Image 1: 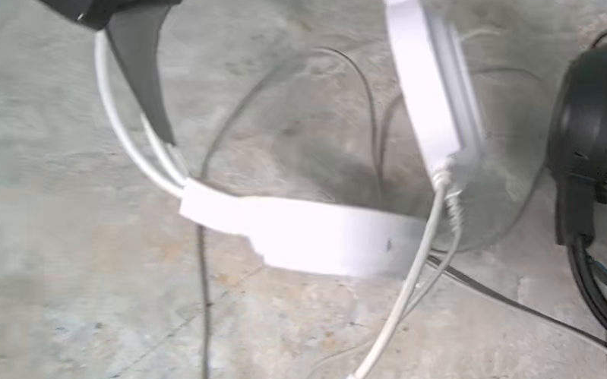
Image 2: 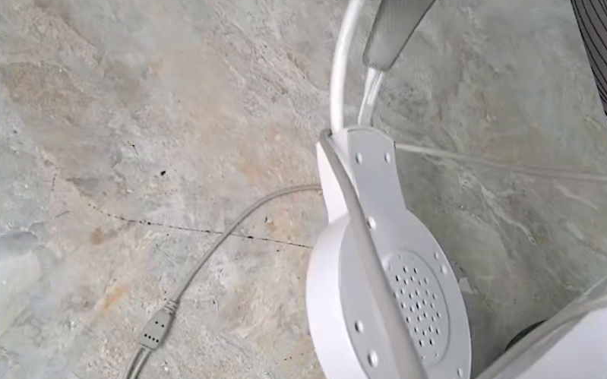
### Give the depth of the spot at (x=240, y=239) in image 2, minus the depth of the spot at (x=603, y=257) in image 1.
0.138 meters

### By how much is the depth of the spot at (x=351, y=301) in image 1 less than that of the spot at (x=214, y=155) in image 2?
0.101 meters

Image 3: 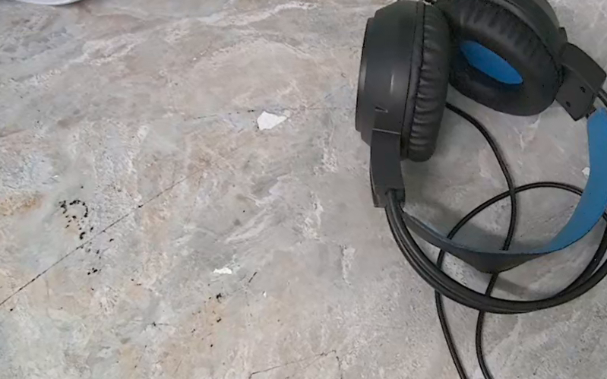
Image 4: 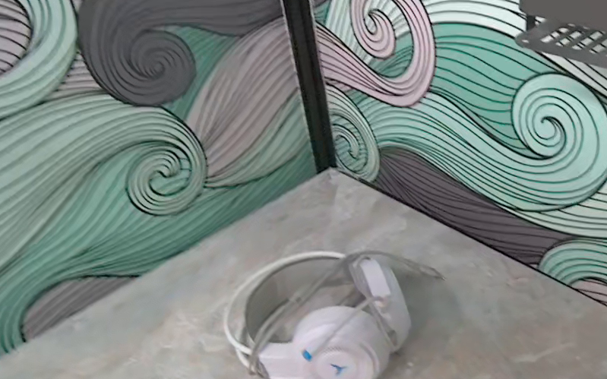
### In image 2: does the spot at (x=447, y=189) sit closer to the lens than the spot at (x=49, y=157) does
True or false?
false

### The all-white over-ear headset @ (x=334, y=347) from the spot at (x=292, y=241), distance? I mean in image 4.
0.296 meters

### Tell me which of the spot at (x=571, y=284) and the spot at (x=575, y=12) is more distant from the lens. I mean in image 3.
the spot at (x=575, y=12)

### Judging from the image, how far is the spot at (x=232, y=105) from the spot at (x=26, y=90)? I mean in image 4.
0.254 meters

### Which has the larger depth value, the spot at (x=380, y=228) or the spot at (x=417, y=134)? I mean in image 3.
the spot at (x=380, y=228)

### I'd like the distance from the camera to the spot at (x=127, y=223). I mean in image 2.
0.445 meters

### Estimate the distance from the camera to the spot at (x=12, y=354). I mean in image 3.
0.369 meters

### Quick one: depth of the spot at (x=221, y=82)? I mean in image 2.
0.495 meters

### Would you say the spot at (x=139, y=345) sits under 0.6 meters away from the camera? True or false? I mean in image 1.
true

